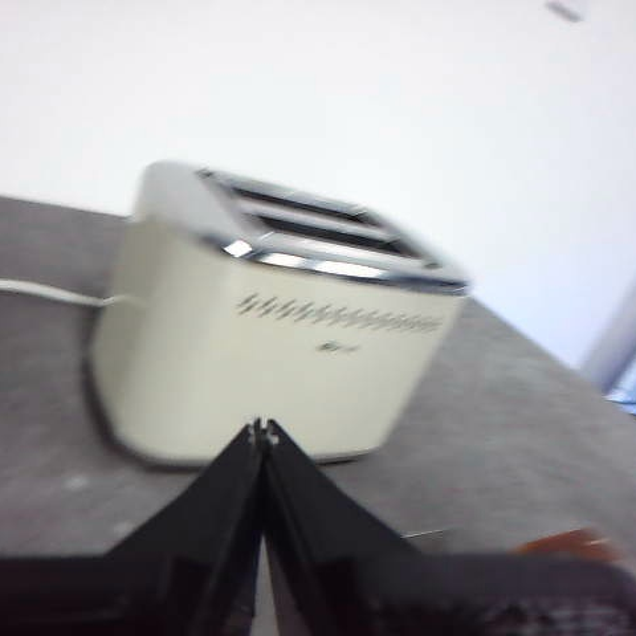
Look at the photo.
**Question:** Along the direction of approach, how far does the toaster @ (x=278, y=338) lie ahead of the tips?
**Answer:** 0.235 metres

**Question:** Work out how far left or right the toaster @ (x=278, y=338) is from the claw.
**Answer:** Right 0.011 metres

